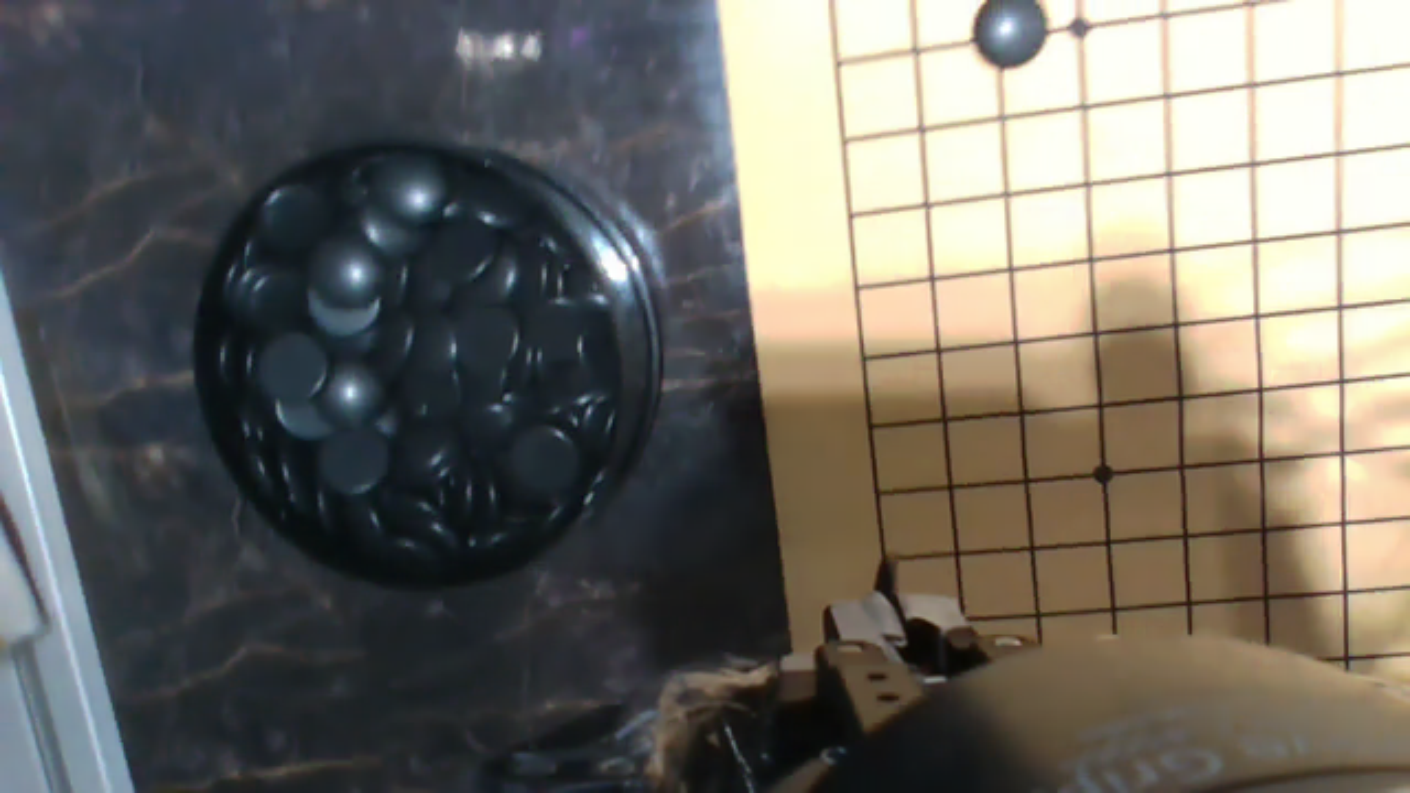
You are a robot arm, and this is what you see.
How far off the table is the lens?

approx. 32.0 cm

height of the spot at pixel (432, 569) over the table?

approx. 5.0 cm

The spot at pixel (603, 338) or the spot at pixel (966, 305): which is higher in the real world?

the spot at pixel (603, 338)

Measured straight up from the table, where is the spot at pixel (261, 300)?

approx. 4.8 cm

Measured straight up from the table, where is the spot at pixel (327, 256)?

approx. 4.7 cm

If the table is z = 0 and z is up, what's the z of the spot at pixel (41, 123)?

approx. 0.0 cm

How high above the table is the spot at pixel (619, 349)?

approx. 4.5 cm

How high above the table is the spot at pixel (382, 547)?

approx. 5.0 cm

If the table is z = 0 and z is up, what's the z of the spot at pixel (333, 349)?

approx. 4.2 cm

